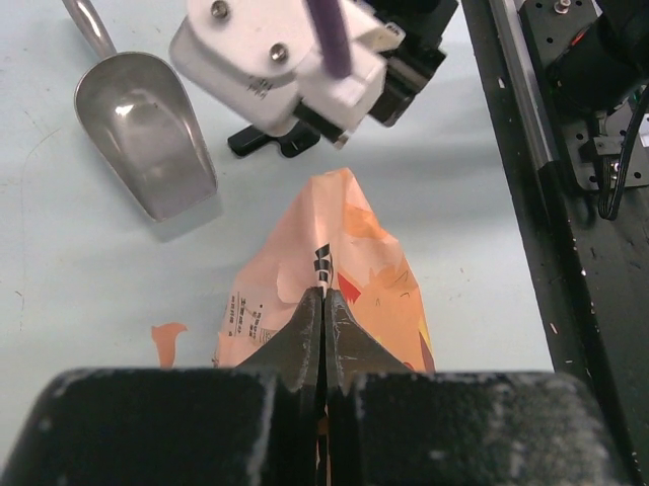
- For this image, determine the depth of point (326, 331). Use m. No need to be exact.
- Approximately 0.10 m.
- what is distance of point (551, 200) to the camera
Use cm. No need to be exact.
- Approximately 35 cm.
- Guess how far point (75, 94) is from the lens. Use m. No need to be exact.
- Approximately 0.29 m.
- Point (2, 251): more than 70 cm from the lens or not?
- Nope.
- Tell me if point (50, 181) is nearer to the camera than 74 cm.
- Yep.
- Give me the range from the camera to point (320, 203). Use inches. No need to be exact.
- Approximately 7 in.
